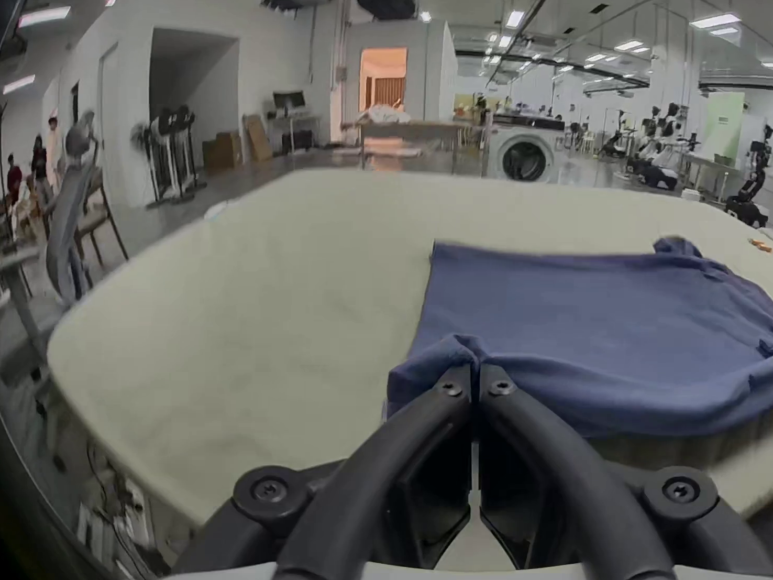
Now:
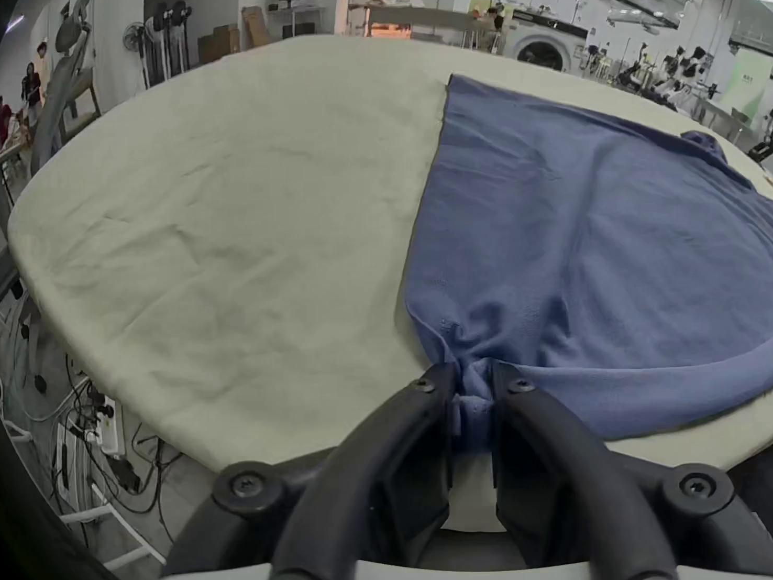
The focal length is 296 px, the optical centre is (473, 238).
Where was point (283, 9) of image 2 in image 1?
[281, 117]
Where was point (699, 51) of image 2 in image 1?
[673, 107]
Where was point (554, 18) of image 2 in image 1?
[532, 116]
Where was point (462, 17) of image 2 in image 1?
[446, 127]
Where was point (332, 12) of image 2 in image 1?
[327, 120]
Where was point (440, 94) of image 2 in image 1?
[426, 272]
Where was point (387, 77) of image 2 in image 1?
[380, 251]
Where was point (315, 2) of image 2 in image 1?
[310, 110]
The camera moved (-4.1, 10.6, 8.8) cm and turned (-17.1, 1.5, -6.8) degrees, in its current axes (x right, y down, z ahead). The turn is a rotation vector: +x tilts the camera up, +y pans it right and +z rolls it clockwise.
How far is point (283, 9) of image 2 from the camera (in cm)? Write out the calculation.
In image 1: (281, 117)
Lens distortion: too large to triangulate
Depth ≈ 357.6 cm
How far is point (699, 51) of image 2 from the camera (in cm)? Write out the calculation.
In image 1: (673, 107)
Lens distortion: too large to triangulate
Depth ≈ 334.6 cm
